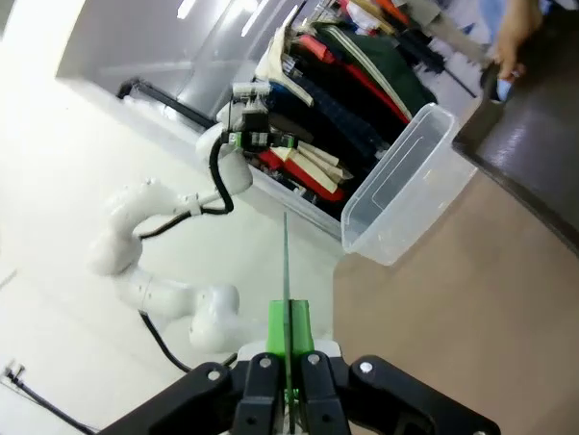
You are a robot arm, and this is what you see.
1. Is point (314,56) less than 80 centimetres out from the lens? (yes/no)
No
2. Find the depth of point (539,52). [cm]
Roughly 35.6 centimetres
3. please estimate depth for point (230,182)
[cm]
Roughly 83.8 centimetres
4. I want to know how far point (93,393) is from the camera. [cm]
Roughly 227.5 centimetres
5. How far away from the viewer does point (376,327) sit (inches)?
Roughly 23.3 inches
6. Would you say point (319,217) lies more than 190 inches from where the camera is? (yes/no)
No
